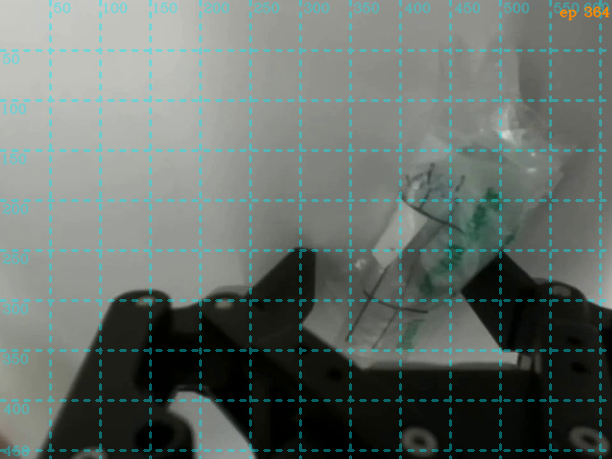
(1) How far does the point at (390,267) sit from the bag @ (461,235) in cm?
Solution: 2.5 cm
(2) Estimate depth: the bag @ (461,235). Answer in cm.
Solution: 13.8 cm
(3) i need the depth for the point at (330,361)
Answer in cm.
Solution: 8.8 cm
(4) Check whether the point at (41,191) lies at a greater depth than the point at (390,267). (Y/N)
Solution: N
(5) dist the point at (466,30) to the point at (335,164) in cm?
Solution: 5.0 cm
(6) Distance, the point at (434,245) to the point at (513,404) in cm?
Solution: 6.1 cm
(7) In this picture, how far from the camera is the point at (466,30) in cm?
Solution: 12.7 cm
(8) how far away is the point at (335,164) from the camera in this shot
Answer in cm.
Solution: 13.8 cm
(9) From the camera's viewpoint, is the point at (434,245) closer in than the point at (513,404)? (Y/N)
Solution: N
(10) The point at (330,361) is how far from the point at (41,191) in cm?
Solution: 9.3 cm
